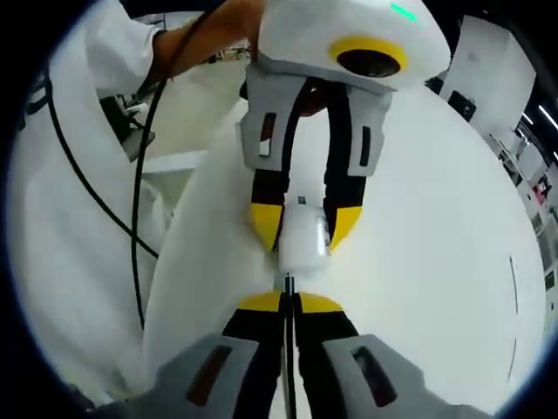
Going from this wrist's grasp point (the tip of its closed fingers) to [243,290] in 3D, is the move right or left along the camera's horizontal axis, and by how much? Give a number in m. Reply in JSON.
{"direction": "left", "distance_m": 0.046}

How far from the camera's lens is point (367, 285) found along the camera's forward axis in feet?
0.448

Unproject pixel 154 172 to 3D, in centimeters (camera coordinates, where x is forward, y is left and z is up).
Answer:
(30.4, 28.3, 8.5)

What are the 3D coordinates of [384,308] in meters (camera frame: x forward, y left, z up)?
(0.125, -0.080, -0.080)

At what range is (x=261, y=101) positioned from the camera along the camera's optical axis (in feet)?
0.276

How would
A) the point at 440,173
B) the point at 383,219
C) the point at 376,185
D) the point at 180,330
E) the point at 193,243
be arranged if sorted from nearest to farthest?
1. the point at 180,330
2. the point at 193,243
3. the point at 383,219
4. the point at 376,185
5. the point at 440,173

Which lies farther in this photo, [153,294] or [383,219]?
[383,219]

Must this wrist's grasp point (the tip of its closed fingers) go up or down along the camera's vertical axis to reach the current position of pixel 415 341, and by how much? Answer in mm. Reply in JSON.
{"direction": "down", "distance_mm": 60}

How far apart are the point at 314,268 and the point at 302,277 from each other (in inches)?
0.62

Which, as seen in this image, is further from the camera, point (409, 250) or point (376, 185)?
point (376, 185)

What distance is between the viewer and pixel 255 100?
8.3 cm

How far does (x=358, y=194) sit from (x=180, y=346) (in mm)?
179

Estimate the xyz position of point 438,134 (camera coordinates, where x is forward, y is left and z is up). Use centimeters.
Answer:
(33.9, -39.8, 21.0)

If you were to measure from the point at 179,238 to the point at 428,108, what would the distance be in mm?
855

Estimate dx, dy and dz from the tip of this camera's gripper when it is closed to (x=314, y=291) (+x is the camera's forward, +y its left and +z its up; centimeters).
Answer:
(0.5, -0.8, -0.5)

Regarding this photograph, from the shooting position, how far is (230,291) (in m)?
0.127

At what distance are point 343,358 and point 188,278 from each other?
130 mm

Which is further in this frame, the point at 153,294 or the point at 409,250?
the point at 409,250

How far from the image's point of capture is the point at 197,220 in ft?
0.516

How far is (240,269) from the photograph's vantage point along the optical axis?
138mm

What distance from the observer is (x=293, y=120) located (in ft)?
0.317

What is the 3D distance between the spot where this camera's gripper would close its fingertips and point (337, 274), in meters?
0.031

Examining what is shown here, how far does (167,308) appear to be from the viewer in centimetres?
11.1

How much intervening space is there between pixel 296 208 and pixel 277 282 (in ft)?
0.192

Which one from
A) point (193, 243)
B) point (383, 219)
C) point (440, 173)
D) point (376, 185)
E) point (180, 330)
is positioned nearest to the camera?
point (180, 330)

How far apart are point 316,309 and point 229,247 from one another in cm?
9.1

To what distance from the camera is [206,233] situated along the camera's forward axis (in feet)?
0.495
